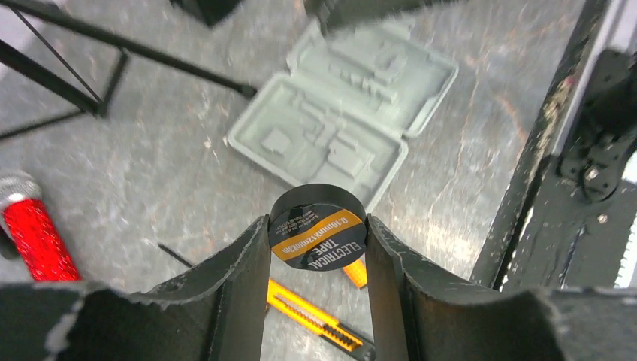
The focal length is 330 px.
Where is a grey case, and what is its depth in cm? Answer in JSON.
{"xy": [321, 128], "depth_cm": 42.1}
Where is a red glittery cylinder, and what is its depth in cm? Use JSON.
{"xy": [38, 242], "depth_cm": 37.7}
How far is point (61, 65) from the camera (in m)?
0.471
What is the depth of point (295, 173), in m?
0.408
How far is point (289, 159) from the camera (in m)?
0.413
